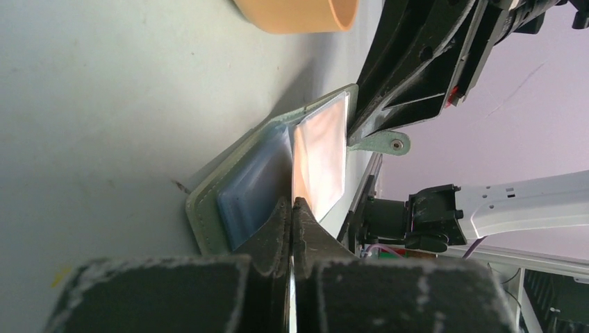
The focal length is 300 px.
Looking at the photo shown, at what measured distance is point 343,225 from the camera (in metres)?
0.384

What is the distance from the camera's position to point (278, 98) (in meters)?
0.175

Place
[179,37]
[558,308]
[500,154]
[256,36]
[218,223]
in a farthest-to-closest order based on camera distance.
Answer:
[558,308] → [500,154] → [256,36] → [218,223] → [179,37]

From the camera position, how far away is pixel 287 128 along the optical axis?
0.164m

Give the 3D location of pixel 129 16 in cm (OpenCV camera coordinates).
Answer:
(-4.6, -4.2, 8.2)

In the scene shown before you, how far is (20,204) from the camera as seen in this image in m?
0.062

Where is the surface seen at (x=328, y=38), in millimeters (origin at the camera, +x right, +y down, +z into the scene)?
(29, -114, 261)

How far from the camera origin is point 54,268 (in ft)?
0.225

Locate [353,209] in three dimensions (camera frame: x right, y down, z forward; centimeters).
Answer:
(8.2, 6.0, 42.8)

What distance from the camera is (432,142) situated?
71.9cm

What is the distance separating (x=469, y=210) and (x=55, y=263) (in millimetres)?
440

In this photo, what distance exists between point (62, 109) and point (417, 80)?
8.40 inches

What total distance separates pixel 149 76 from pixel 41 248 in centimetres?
5.3

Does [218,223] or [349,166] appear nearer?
[218,223]

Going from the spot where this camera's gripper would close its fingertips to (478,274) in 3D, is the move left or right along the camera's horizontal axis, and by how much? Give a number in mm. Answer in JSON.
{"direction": "right", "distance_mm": 22}

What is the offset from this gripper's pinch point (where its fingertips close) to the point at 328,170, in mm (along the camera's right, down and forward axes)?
(26, -16, 73)

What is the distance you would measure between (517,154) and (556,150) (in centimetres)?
6.9

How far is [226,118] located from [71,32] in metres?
0.064

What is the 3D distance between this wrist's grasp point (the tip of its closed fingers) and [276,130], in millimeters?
40

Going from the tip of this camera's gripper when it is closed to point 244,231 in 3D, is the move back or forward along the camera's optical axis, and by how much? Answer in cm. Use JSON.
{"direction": "back", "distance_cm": 2.3}

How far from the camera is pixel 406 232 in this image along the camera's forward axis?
0.445m

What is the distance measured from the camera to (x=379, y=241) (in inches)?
18.67

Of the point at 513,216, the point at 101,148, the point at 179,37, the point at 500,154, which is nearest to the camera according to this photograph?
the point at 101,148

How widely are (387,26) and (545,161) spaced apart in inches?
25.91

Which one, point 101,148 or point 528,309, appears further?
point 528,309

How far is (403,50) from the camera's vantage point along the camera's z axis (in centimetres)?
20.7
